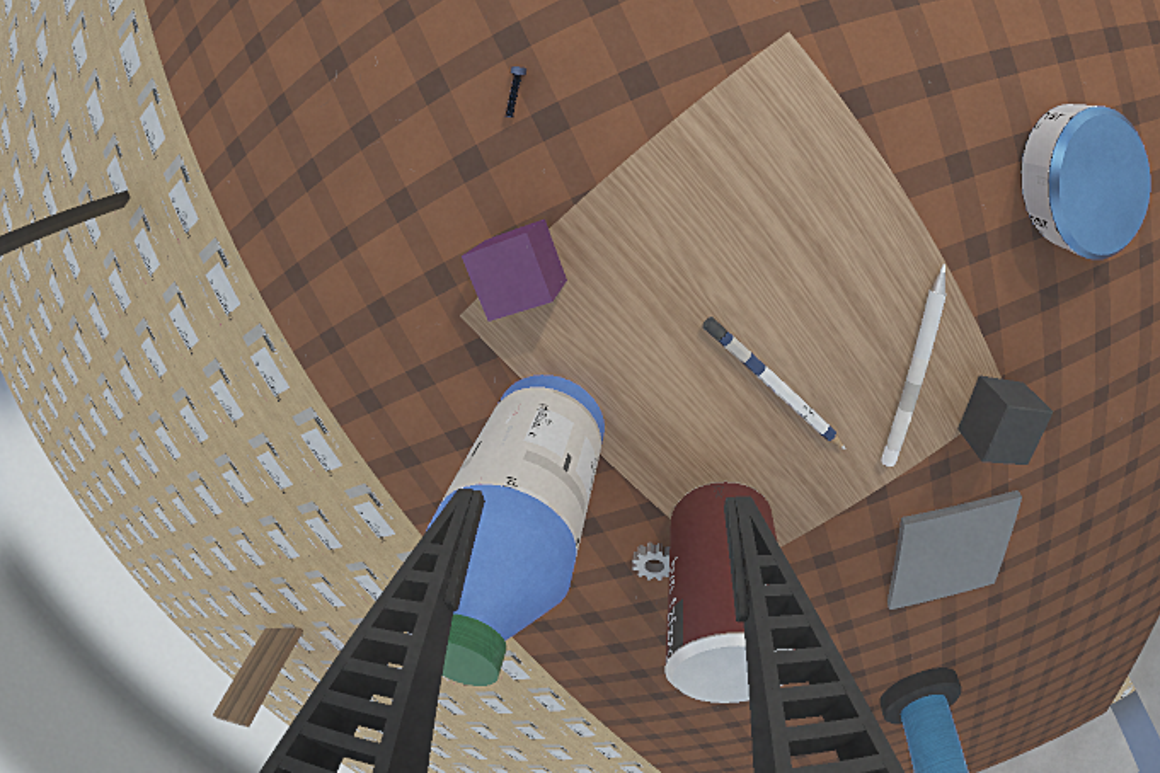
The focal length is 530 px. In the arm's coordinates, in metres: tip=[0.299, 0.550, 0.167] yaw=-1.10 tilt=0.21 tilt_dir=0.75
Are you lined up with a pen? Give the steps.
Pen: pixel (917, 370)
Spot straight below the gripper: (642, 301)
Offset right in the image ≈ 0.157 m
Offset up in the image ≈ -0.029 m
Image right, in the arm's axes = (cos(yaw), sin(yaw)) = (cos(-1.10), sin(-1.10)) = (0.454, -0.891)
Image up, in the arm's axes = (-sin(yaw), cos(yaw)) = (0.891, 0.454)
Move = offset right × image right + offset up × image up = 0.157 × (0.454, -0.891) + (-0.029) × (0.891, 0.454) = (0.045, -0.153) m
New position = tip + move = (0.299, 0.550) + (0.045, -0.153) = (0.344, 0.397) m
Distance to move = √(0.045² + (-0.153)²) = 0.159 m
Lined up (within 0.02 m)? 0.159 ≥ 0.02, so no
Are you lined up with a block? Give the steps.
Block: pixel (1004, 421)
Spot straight below the gripper: (642, 301)
Offset right in the image ≈ 0.207 m
Offset up in the image ≈ -0.045 m
Image right, in the arm's axes = (cos(yaw), sin(yaw)) = (cos(-1.10), sin(-1.10)) = (0.454, -0.891)
Image up, in the arm's axes = (-sin(yaw), cos(yaw)) = (0.891, 0.454)
Move = offset right × image right + offset up × image up = 0.207 × (0.454, -0.891) + (-0.045) × (0.891, 0.454) = (0.054, -0.205) m
New position = tip + move = (0.299, 0.550) + (0.054, -0.205) = (0.353, 0.345) m
Distance to move = √(0.054² + (-0.205)²) = 0.212 m
Lined up (within 0.02 m)? 0.212 ≥ 0.02, so no
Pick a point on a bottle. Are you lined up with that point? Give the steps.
Bottle: pixel (522, 518)
Spot straight below the gripper: (642, 301)
Offset right in the image ≈ -0.038 m
Offset up in the image ≈ -0.050 m
Image right, in the arm's axes = (cos(yaw), sin(yaw)) = (cos(-1.10), sin(-1.10)) = (0.454, -0.891)
Image up, in the arm's axes = (-sin(yaw), cos(yaw)) = (0.891, 0.454)
Move = offset right × image right + offset up × image up = -0.038 × (0.454, -0.891) + (-0.050) × (0.891, 0.454) = (-0.062, 0.011) m
New position = tip + move = (0.299, 0.550) + (-0.062, 0.011) = (0.237, 0.561) m
Distance to move = √((-0.062)² + 0.011²) = 0.063 m
Lined up (within 0.02 m)? 0.063 ≥ 0.02, so no
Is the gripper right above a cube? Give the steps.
Cube: pixel (515, 271)
Spot straight below the gripper: (642, 301)
Offset right in the image ≈ -0.056 m
Offset up in the image ≈ 0.025 m
Image right, in the arm's axes = (cos(yaw), sin(yaw)) = (cos(-1.10), sin(-1.10)) = (0.454, -0.891)
Image up, in the arm's axes = (-sin(yaw), cos(yaw)) = (0.891, 0.454)
Move = offset right × image right + offset up × image up = -0.056 × (0.454, -0.891) + 0.025 × (0.891, 0.454) = (-0.003, 0.061) m
New position = tip + move = (0.299, 0.550) + (-0.003, 0.061) = (0.296, 0.611) m
Distance to move = √((-0.003)² + 0.061²) = 0.061 m
Lined up (within 0.02 m)? 0.061 ≥ 0.02, so no
